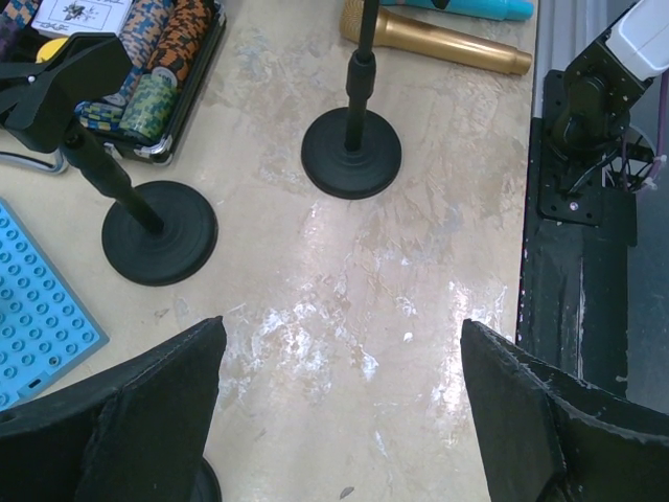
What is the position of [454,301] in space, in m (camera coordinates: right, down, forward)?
(0.123, 0.052, 0.451)

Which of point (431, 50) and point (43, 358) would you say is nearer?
point (43, 358)

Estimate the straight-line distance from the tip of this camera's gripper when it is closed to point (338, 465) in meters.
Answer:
0.30

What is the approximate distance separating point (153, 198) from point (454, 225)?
0.31 meters

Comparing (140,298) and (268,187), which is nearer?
(140,298)

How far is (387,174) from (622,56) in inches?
9.33

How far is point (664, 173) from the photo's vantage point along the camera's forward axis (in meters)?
0.49

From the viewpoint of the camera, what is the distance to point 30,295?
0.43m

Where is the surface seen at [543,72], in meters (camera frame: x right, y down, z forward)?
(0.262, -0.224, 0.544)

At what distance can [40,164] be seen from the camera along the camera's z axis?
48.1 cm

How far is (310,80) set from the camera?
0.54 m

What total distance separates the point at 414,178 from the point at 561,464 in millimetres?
442

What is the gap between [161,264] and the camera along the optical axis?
0.44m

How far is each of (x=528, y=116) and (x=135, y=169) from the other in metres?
0.45

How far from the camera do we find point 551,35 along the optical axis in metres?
0.56

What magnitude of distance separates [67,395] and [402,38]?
536 mm

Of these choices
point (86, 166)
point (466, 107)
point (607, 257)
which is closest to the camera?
point (86, 166)

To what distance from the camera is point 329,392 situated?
0.42m

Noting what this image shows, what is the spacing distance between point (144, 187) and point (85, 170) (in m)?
0.15

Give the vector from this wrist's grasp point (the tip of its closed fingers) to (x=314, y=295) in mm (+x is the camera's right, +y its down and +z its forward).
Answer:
(-22, 19, 303)

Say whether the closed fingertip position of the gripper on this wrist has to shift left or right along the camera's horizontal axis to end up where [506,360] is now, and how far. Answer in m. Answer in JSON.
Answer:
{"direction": "right", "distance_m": 0.037}

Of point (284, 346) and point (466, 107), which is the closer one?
point (284, 346)

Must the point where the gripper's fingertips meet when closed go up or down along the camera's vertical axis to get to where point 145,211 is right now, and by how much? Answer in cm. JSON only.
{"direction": "up", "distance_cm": 6.1}

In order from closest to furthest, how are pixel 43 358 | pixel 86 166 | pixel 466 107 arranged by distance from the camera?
pixel 86 166, pixel 43 358, pixel 466 107

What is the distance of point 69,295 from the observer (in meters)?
0.43

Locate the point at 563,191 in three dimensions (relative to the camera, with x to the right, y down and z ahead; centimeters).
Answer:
(25.5, -6.5, 47.9)

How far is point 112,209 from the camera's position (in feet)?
1.51
